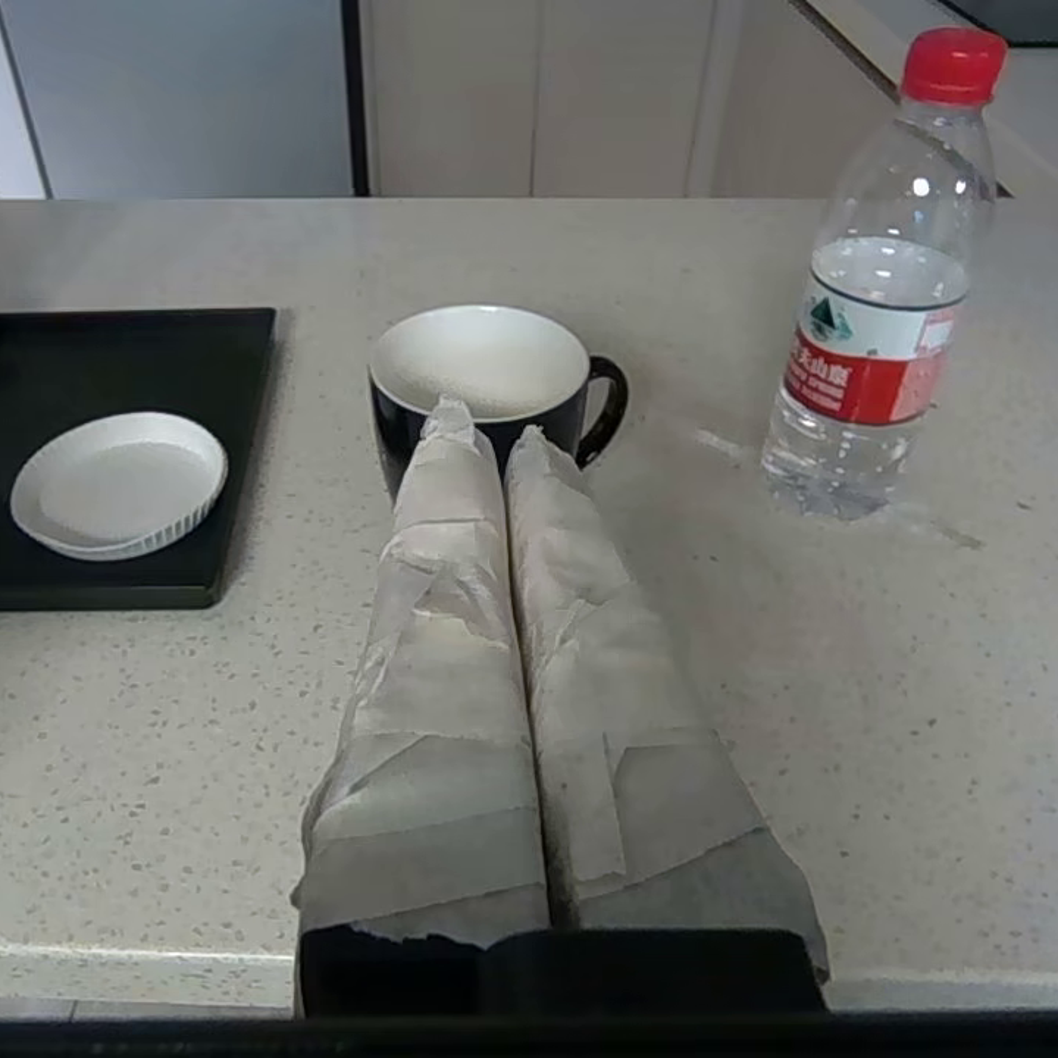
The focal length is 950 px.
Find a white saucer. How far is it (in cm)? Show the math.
Location: (116, 487)
Opposite edges: (12, 514), (225, 461)
Apparent span = √((225 − 12)² + (514 − 461)²) = 219 px
Actual span ≈ 10.2 cm
Distance from the camera = focal length × actual span ÷ apparent span = 950 × 10.2 ÷ 219 = 44.2 cm
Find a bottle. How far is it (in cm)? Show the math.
Location: (914, 200)
Opposite edges: (816, 247), (967, 292)
Apparent span = √((967 − 816)² + (292 − 247)²) = 158 px
Actual span ≈ 6.1 cm
Distance from the camera = focal length × actual span ÷ apparent span = 950 × 6.1 ÷ 158 = 36.7 cm
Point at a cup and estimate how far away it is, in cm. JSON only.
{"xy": [490, 354], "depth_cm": 44.3}
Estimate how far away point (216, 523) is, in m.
0.451
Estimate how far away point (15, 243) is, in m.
0.667
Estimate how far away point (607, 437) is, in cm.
48.5
